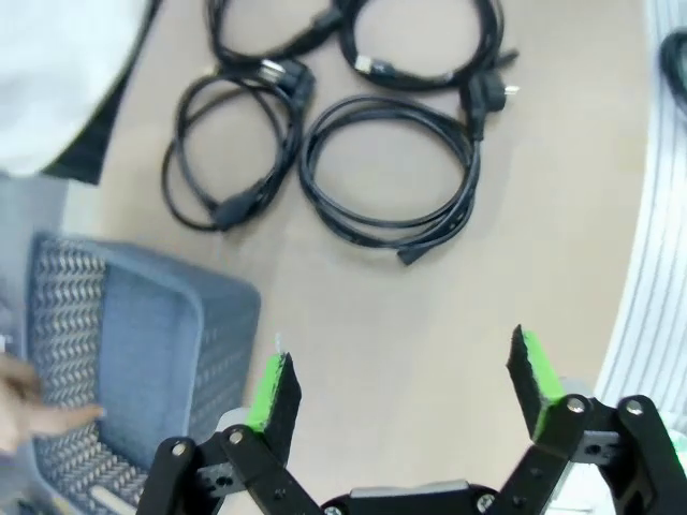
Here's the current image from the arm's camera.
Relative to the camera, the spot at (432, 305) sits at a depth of 0.345 meters.
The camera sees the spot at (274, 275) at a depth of 0.372 meters.
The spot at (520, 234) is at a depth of 0.329 meters.
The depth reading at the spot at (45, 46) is 0.299 meters.
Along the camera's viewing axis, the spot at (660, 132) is 0.409 meters out.
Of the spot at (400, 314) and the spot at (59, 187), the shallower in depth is the spot at (400, 314).
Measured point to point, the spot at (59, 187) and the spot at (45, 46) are 1.672 meters apart.
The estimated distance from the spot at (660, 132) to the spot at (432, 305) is 0.450 meters.
